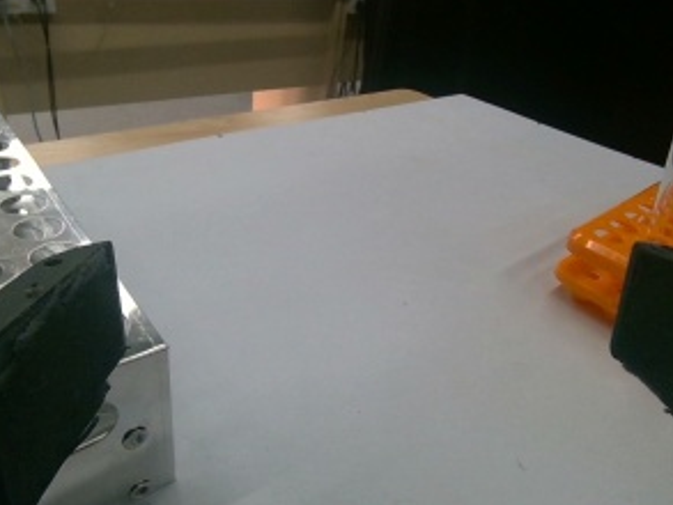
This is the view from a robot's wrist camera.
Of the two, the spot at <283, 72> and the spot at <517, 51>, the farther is the spot at <283, 72>.
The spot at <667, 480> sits 23 cm from the camera.
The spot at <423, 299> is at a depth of 31 cm.
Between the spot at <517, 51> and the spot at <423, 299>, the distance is 121 cm.
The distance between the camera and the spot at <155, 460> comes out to 18 cm.
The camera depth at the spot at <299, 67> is 190 cm.
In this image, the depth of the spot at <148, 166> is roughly 42 cm.
